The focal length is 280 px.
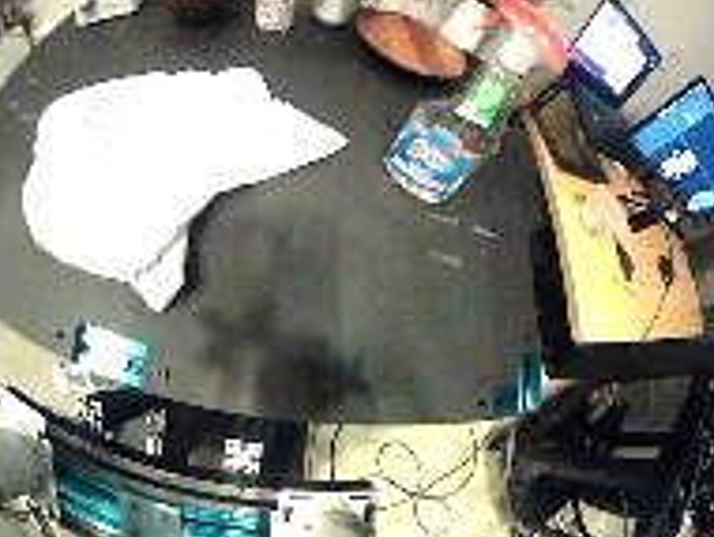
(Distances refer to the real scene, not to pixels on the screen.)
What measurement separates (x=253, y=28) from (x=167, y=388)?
616 millimetres

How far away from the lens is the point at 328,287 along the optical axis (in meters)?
0.328

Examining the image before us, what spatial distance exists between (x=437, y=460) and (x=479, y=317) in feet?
3.495

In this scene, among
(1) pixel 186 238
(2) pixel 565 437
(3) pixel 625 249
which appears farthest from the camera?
(2) pixel 565 437

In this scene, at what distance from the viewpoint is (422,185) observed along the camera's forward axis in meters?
0.364

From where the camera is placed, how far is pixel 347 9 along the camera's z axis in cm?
44.0

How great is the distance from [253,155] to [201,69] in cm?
23.1

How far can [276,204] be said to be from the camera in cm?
33.9

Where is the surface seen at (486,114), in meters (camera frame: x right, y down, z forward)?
(0.132, -0.160, 0.248)

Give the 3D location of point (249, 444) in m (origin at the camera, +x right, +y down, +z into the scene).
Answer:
(-0.155, 0.249, 0.354)

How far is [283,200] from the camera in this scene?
0.344 m

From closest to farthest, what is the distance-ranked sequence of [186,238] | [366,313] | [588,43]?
[186,238] < [366,313] < [588,43]

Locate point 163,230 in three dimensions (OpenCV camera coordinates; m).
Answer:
(-0.198, -0.035, 0.257)

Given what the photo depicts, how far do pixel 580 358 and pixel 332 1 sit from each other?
1245mm

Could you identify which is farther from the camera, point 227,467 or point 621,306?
point 621,306

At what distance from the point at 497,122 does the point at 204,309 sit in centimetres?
37.0

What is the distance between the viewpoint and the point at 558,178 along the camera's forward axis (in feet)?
1.846

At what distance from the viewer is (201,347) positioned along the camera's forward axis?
0.272m

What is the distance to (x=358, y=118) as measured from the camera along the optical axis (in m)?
0.420

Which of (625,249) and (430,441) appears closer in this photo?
(625,249)

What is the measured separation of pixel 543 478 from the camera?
86.9cm

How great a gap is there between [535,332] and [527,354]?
1.55 inches
